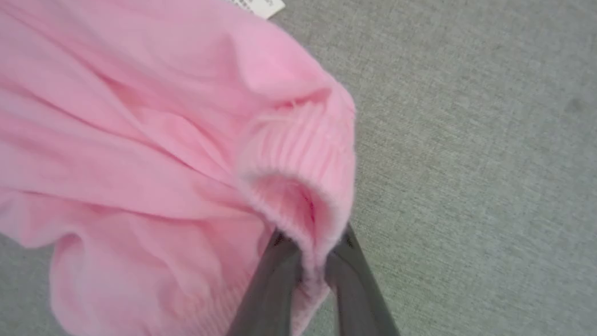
(1) If I'm looking through this camera, how far away is the point at (114,62)?
A: 207 mm
B: 388 mm
C: 726 mm
D: 111 mm
Solution: D: 111 mm
(2) How far would I have to move to get from the point at (119,220) to the point at (114,62) in a straight line?
A: 136 mm
B: 42 mm
C: 62 mm
D: 92 mm
Solution: C: 62 mm
(3) Depth reading at the point at (496,187)?
A: 200 mm
B: 112 mm
C: 358 mm
D: 639 mm
Solution: B: 112 mm
(4) Tell me the distance between the camera and the point at (397,137).
A: 77 mm
B: 114 mm
Solution: B: 114 mm
